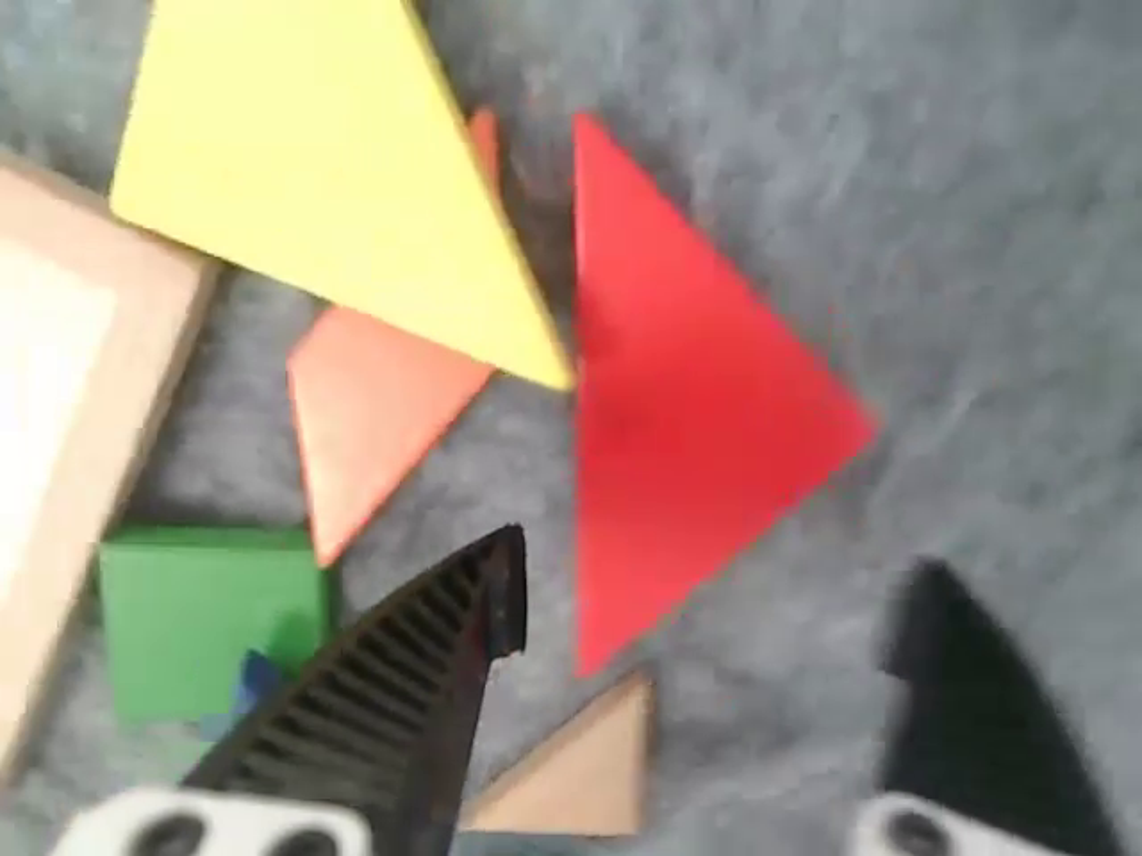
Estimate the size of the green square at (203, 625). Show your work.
True size ≈ 3.7 cm
Endpoints: (106, 625), (329, 625)
Apparent size = 329 - 106 = 223 px
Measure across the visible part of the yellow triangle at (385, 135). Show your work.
True size ≈ 3.7 cm
Endpoints: (323, 294), (426, 35)
Apparent size = √((426 - 323)² + (294 - 35)²) = 279 px
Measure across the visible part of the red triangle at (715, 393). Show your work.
True size ≈ 4.4 cm
Endpoints: (578, 395), (849, 393)
Apparent size = √((849 - 578)² + (395 - 393)²) = 271 px
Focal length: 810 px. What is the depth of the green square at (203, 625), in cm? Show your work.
Distance = focal length × true size / apparent size = 810 × 3.7 / 223 = 13.4 cm
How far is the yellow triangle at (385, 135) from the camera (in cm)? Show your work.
Distance = focal length × true size / apparent size = 810 × 3.7 / 279 = 10.7 cm
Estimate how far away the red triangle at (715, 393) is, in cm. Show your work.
Distance = focal length × true size / apparent size = 810 × 4.4 / 271 = 13.2 cm
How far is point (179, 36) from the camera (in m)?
0.107
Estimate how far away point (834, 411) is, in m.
0.131
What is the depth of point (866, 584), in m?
0.149
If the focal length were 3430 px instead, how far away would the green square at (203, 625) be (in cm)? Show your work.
Distance = focal length × true size / apparent size = 3430 × 3.7 / 223 = 56.9 cm
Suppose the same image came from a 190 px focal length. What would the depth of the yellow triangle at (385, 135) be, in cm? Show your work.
Distance = focal length × true size / apparent size = 190 × 3.7 / 279 = 2.5 cm
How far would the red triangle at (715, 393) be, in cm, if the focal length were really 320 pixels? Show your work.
Distance = focal length × true size / apparent size = 320 × 4.4 / 271 = 5.2 cm
